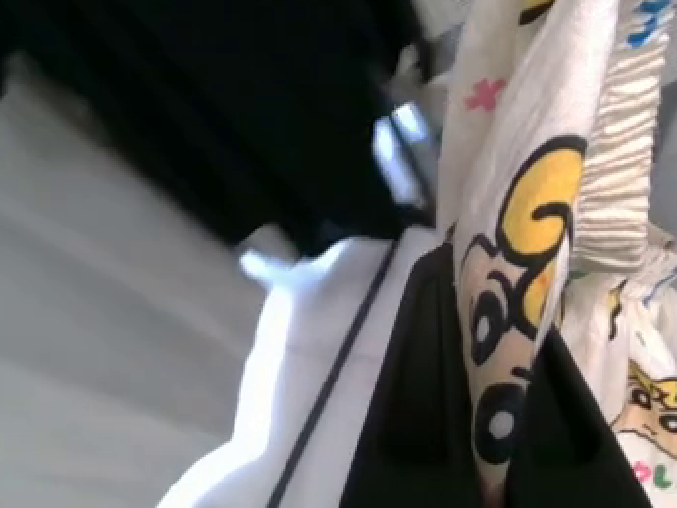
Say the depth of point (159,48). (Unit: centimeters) 62.9 cm
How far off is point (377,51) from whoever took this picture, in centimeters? 61.9 cm
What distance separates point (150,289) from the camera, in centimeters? 101.3 cm
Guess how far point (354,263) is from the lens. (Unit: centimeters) 130.4 cm
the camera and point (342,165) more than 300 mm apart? yes
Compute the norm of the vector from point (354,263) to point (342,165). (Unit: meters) 0.537 m
